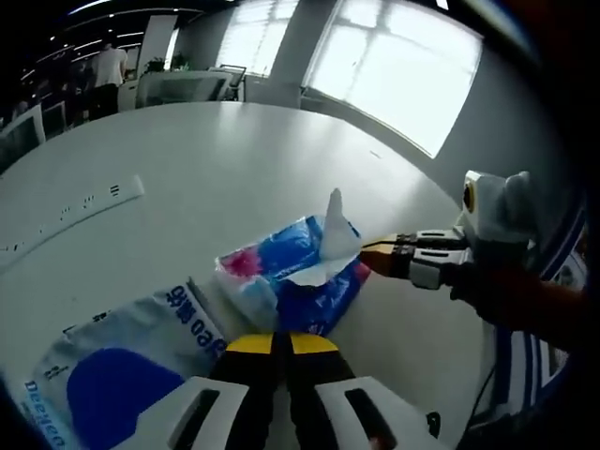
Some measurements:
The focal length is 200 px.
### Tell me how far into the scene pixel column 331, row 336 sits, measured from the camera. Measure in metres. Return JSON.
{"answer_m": 0.161}

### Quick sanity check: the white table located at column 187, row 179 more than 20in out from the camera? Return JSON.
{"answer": false}

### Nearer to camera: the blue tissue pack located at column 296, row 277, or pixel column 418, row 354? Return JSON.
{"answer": "blue tissue pack located at column 296, row 277"}

